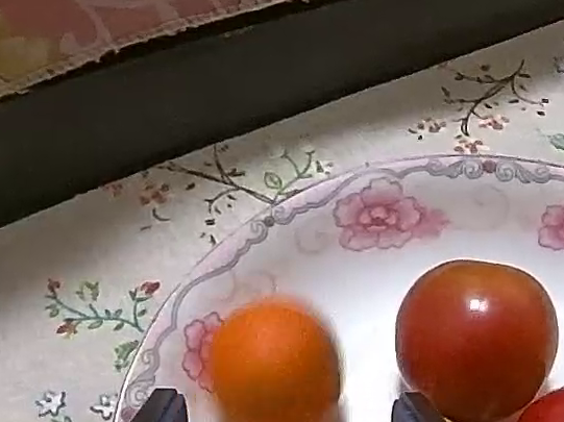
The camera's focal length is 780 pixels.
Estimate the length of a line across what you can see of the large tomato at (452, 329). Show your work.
True size ≈ 4.1 cm
Edges: (401, 306), (547, 372)
Size in pixels = √((547 - 401)² + (372 - 306)²) = 160 px
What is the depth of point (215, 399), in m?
0.186
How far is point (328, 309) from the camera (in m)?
0.222
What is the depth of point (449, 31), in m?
0.294
